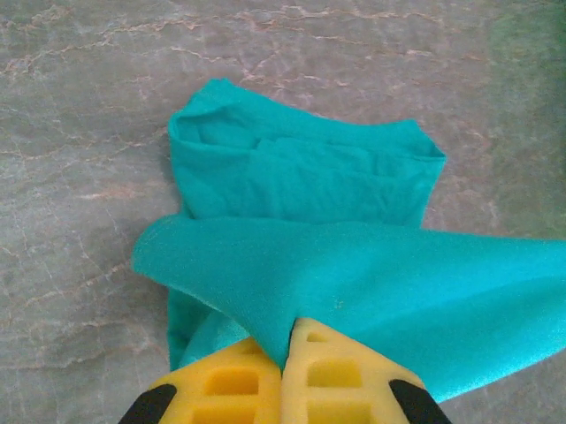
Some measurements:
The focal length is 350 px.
**Question:** Work out how far the teal cloth at (301,177) is from the camera's viewpoint. Answer in centimetres. Digits only.
**Answer:** 27

**Question:** Work out how far the spot at pixel (442,189) is from the camera's viewpoint. Answer in centimetres. Digits only.
**Answer:** 34

**Question:** Work out how far the spot at pixel (434,56) is from the camera's viewpoint. Answer in centimetres. Digits only.
**Answer:** 35

**Question:** Work out how far the spot at pixel (22,352) is from the camera's viewpoint. Answer in centimetres. Digits only.
**Answer:** 20

**Question:** Work out how far the spot at pixel (443,293) is from the camera's viewpoint. Answer in centimetres. Digits only.
**Answer:** 14

**Question:** Work out how far the spot at pixel (195,14) is from the camera's viewpoint. Answer in centimetres. Digits only.
**Answer:** 25

**Question:** depth from camera for the spot at pixel (495,19)
Answer in centimetres. Digits only.
**Answer:** 40

**Question:** How far from the camera would you say the spot at pixel (236,373) is? Answer in centimetres. Digits only.
**Answer:** 7

